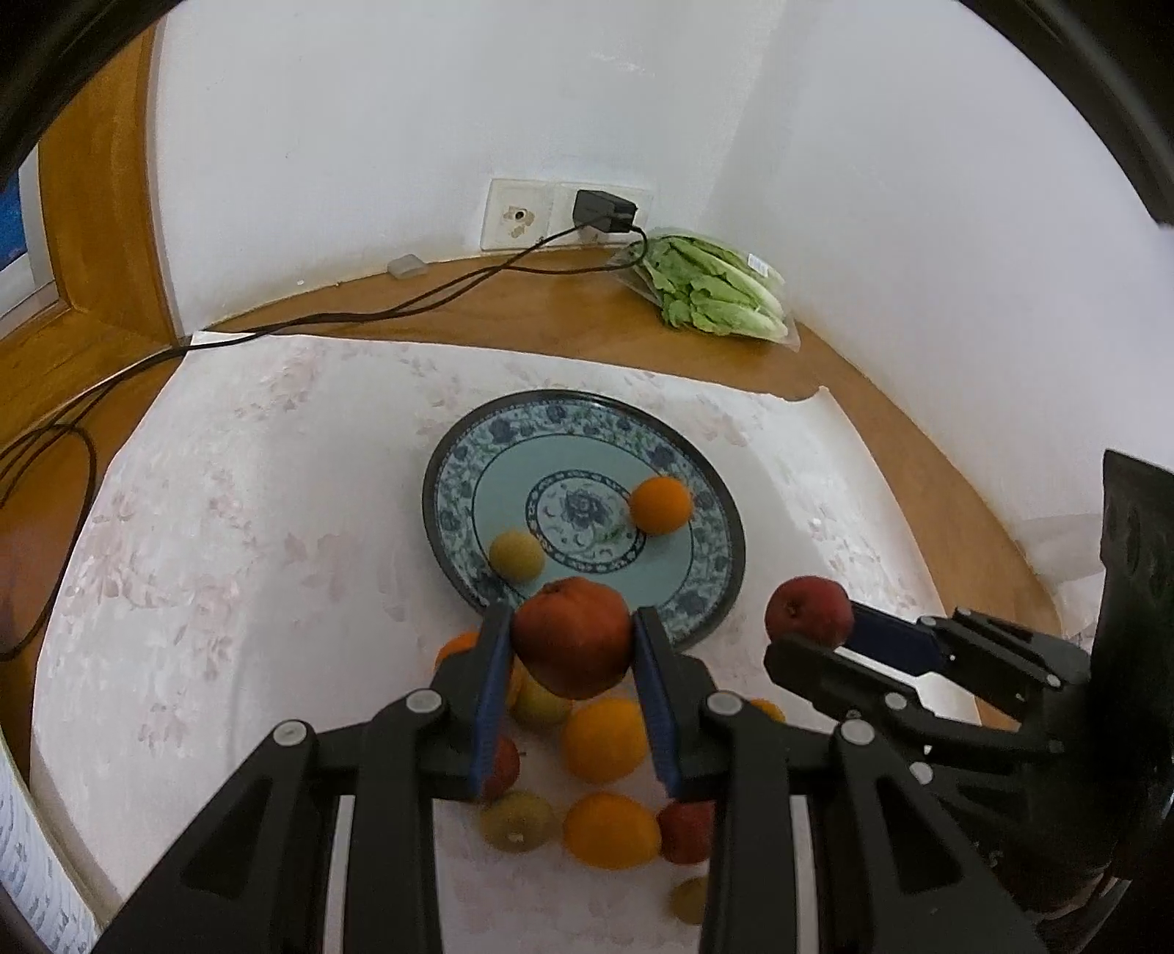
To reach the yellow fruit at x=613, y=833, does the red apple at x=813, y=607 need to go left or right, judging by the image? Answer: Left
In the wrist camera image, does the blue floral plate at x=552, y=465 need to be moved right or left to be at the red apple? Answer: Right
Is the orange at x=662, y=501 less than 0.6 inches wide from edge to edge? (Y/N) Answer: N
Against the yellow fruit at x=613, y=833, is the blue floral plate at x=552, y=465 farther from or nearer to the camera? Reply farther or closer. Answer: Farther
With respect to the picture, does the yellow fruit at x=613, y=833 head down or up to reach the red apple? Answer: Up
Going by the picture alone, is the orange at x=662, y=501 up or down from the yellow fruit at x=613, y=833? One word. Answer: Up
The direction from the blue floral plate at x=552, y=465 to the yellow fruit at x=613, y=833 in the image: down or up? Answer: Down
